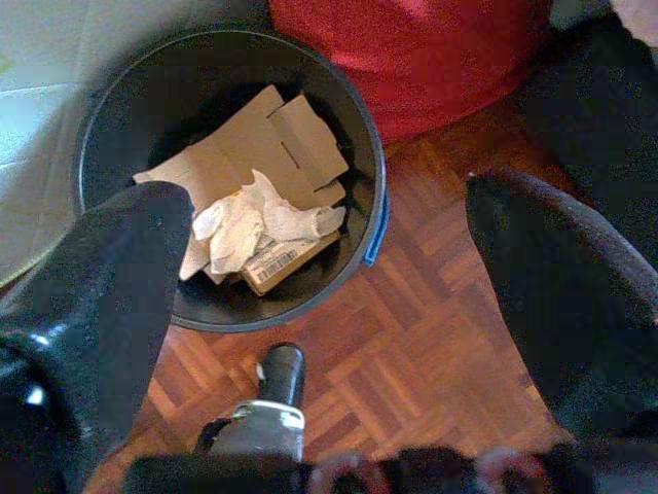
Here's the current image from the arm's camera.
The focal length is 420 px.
Estimate depth: the surface at 419,166. Answer in inches. Round it. Leave out the unit.

27

What distance is the surface at 16,23 from the camera at in inches? Round it. Leave out the unit.

12

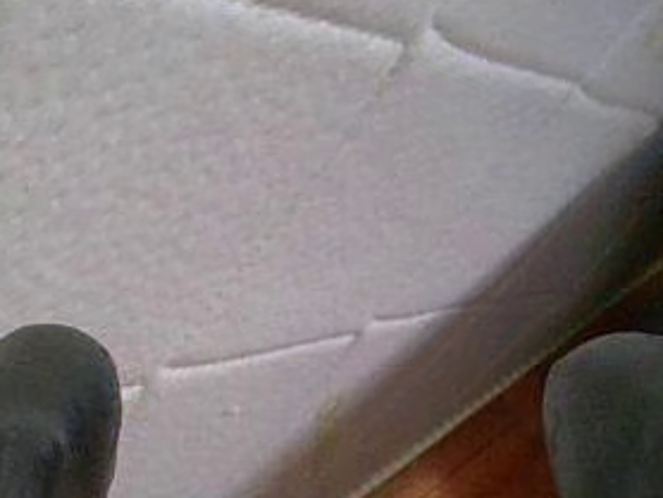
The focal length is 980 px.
Estimate depth: the surface at 127,20. Answer in inches. Round it. Leave out the unit.

6

What distance is the surface at 196,79 from the camera at in inches? Round it. Leave out the unit.

7

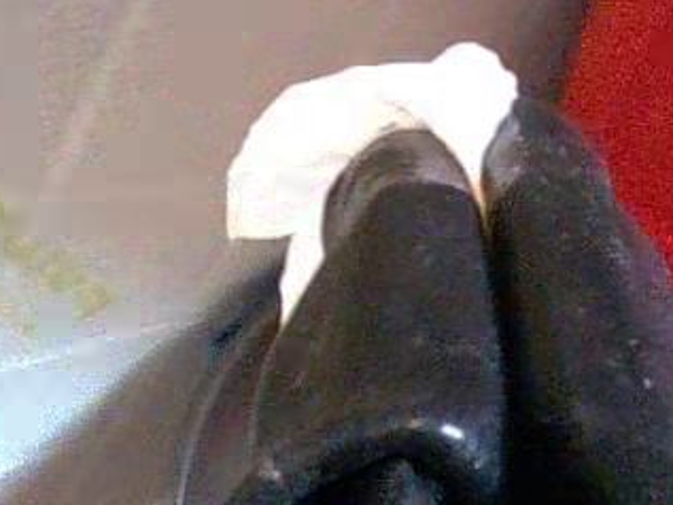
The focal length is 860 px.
Estimate depth: the surface at 49,47. Answer in inches. Round it. Leave out the unit.

9

What distance is the surface at 83,491 from the camera at in inches? Round it. Leave out the unit.

21

